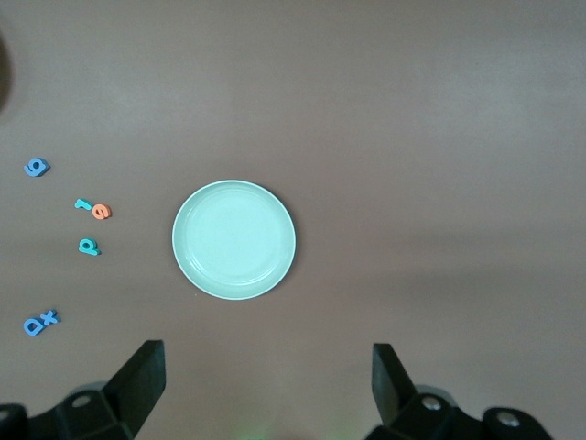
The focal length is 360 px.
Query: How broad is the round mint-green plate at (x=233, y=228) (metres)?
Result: approx. 0.198m
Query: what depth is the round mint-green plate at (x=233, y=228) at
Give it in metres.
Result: approx. 0.587m
